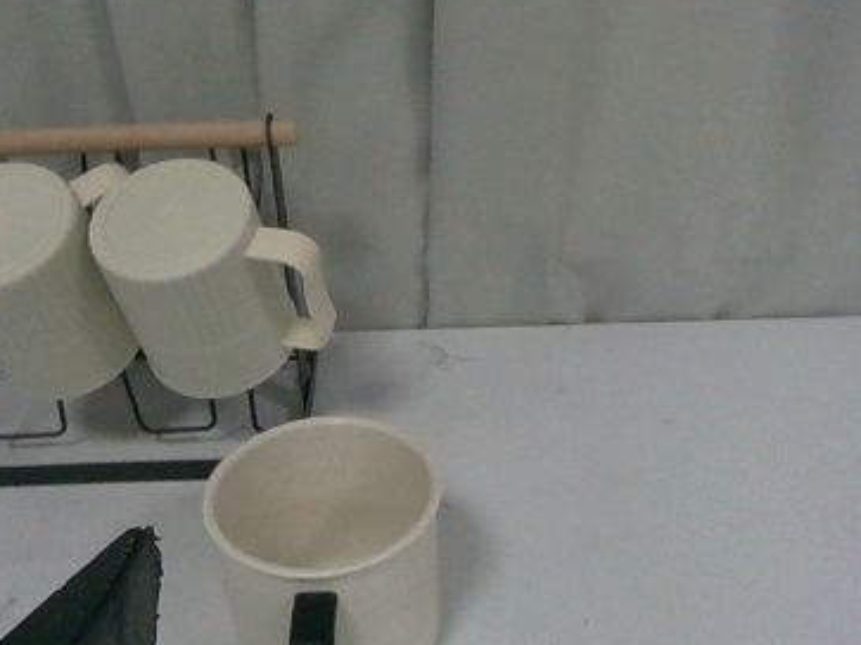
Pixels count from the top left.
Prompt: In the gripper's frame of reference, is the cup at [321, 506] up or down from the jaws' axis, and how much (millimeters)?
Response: 219 mm down

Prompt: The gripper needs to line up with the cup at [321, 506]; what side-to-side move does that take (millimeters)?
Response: 59 mm left

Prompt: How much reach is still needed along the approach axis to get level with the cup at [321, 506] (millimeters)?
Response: 256 mm

